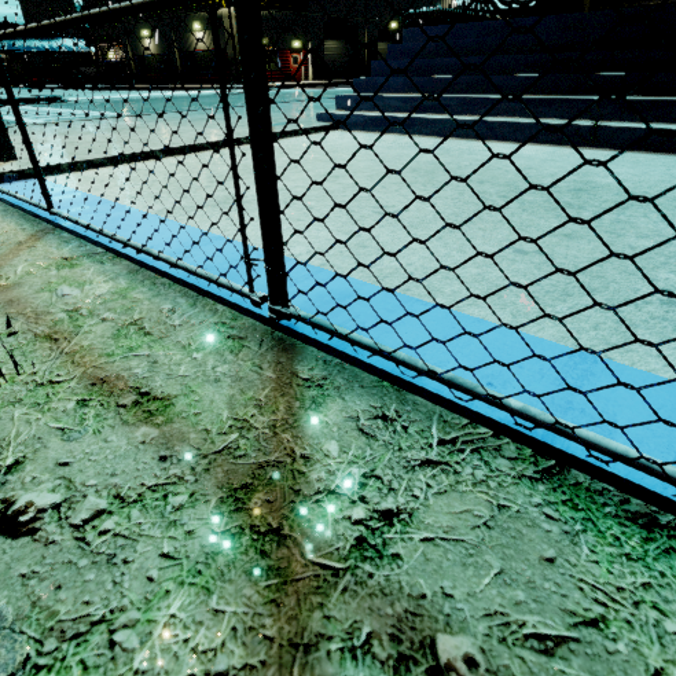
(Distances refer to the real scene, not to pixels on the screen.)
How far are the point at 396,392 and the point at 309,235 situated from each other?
1.46m

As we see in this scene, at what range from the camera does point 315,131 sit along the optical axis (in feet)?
22.2

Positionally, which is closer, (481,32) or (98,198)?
(98,198)

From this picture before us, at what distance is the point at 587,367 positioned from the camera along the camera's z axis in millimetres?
1395

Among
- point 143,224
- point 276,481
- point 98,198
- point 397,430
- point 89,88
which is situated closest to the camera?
point 276,481

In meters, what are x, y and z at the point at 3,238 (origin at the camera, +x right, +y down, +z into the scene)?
(-2.16, -0.65, 2.84)

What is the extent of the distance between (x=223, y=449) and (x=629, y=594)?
96cm

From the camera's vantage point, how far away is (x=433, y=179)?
3.78 metres

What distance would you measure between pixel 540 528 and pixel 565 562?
8cm

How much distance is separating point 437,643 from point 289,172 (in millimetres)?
4083

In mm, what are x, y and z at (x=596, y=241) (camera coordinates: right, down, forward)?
(1410, -531, 2366)

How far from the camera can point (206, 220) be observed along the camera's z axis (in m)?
2.90

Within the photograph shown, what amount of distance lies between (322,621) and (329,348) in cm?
88

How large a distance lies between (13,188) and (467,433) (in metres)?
4.50

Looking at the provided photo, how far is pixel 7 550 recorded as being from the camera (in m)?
0.97

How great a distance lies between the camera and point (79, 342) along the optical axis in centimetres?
170

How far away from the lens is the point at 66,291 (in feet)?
6.91

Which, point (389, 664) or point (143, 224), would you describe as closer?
point (389, 664)

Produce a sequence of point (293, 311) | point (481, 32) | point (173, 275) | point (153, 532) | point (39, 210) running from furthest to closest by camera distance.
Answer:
point (481, 32) > point (39, 210) > point (173, 275) > point (293, 311) > point (153, 532)

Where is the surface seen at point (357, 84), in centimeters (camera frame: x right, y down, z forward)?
(35, -451, 769)

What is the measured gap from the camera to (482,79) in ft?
20.7

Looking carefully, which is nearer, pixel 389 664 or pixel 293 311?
pixel 389 664

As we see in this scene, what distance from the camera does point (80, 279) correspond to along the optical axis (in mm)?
2230
